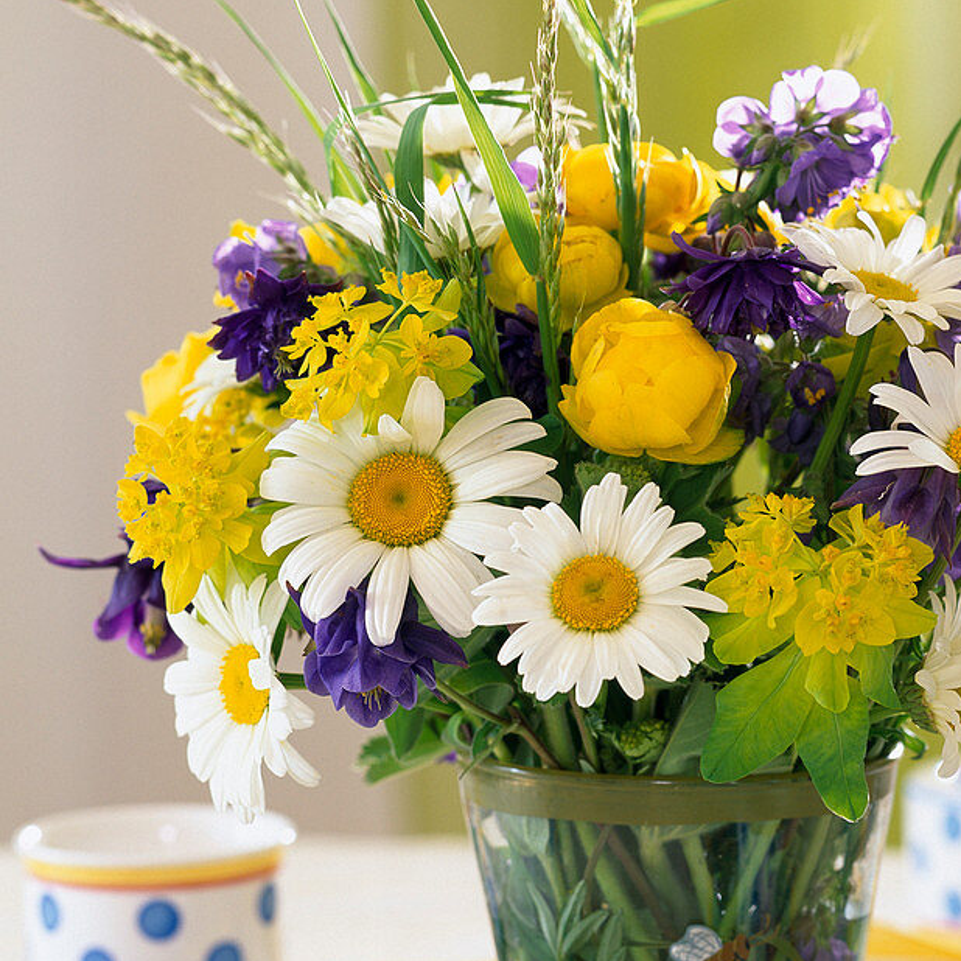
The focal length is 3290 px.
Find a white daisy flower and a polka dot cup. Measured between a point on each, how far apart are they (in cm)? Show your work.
White daisy flower: at (398, 504), depth ≈ 83.0 cm
Polka dot cup: at (151, 926), depth ≈ 108.9 cm
Offset across the image ≈ 16.8 cm
Depth offset = 108.9 - 83.0 = 25.9 cm
Straight-line distance = √(offset across the image² + depth offset²) = √(16.8² + 25.9²) = 30.9 cm
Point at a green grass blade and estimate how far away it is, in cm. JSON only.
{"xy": [468, 101], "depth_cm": 83.4}
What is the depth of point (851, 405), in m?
0.859
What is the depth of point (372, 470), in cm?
83.2
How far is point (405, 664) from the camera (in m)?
0.829
